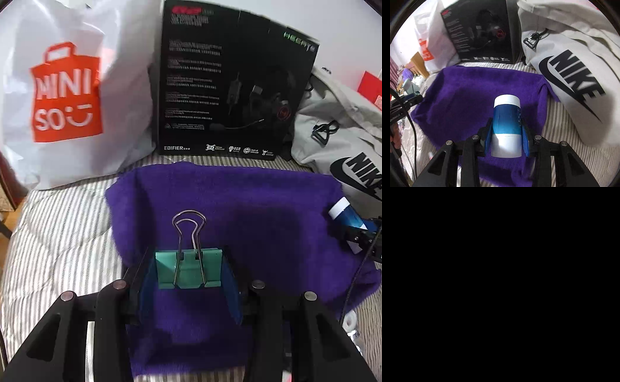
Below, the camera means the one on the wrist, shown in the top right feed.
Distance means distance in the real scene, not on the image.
straight-line distance the point at [464, 104] to the point at [573, 115]	8.9in
the towel @ [470, 92] z distance from camera	8.2in
Euclidean distance the white cap @ [507, 100] to the towel @ [470, 92]	5.5in
point-to-point distance the point at [577, 100]–the point at [579, 129]	2.5in
Euclidean the point at [521, 22]–the point at [528, 160]	9.8in
proximity winner the point at [464, 104] vs the point at [579, 129]	the point at [579, 129]
